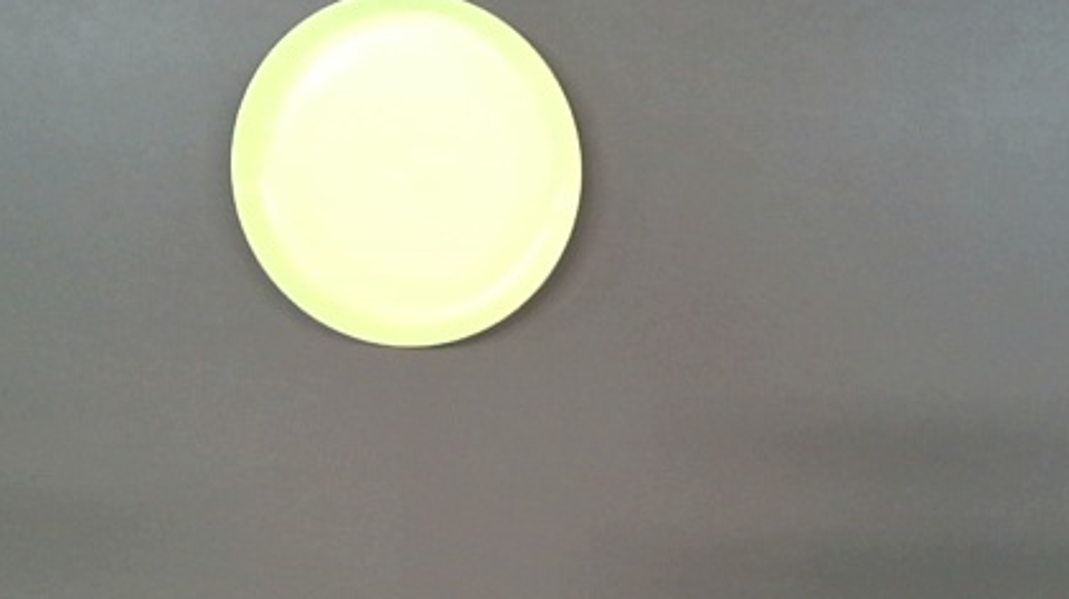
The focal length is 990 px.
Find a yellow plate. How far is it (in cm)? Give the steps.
Position in the image: (407, 166)
Edges: (232, 168), (582, 168)
Span in pixels = 582 − 232 = 350 px
Actual span ≈ 18.6 cm
Distance = focal length × actual span / span in pixels = 990 × 18.6 / 350 = 52.6 cm
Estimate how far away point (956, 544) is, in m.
0.574
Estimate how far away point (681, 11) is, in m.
0.515
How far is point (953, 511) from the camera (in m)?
0.570
